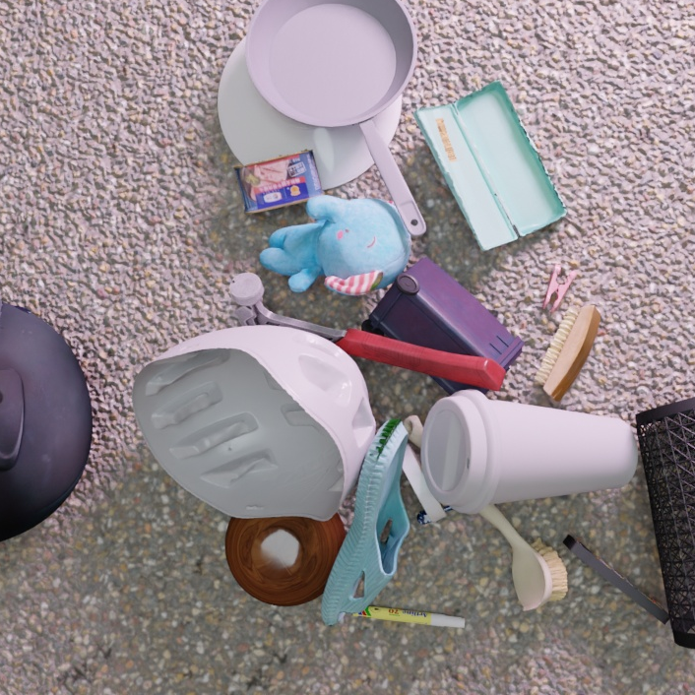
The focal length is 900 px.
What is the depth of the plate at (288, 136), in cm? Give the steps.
Edges: (220, 76), (393, 138)
Real size parallel to the image plane ≈ 22.4 cm
Apparent size = √((393 - 220)² + (138 - 76)²) = 184 px
Distance from the camera = focal length · real size / apparent size = 900 · 22.4 / 184 = 109.6 cm
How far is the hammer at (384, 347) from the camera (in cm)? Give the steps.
Edges: (230, 293), (499, 388)
Real size parallel to the image plane ≈ 31.9 cm
Apparent size = √((499 - 230)² + (388 - 293)²) = 285 px
Distance from the camera = focal length · real size / apparent size = 900 · 31.9 / 285 = 100.7 cm
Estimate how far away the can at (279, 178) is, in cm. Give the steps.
Edges: (241, 191), (317, 173)
Real size parallel to the image plane ≈ 9.4 cm
Apparent size = √((317 - 241)² + (191 - 173)²) = 78 px
Distance from the camera = focal length · real size / apparent size = 900 · 9.4 / 78 = 108.5 cm
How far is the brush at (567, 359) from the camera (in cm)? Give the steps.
Edges: (593, 305), (546, 395)
Real size parallel to the image plane ≈ 11.9 cm
Apparent size = √((593 - 546)² + (395 - 305)²) = 102 px
Distance from the camera = focal length · real size / apparent size = 900 · 11.9 / 102 = 105.0 cm
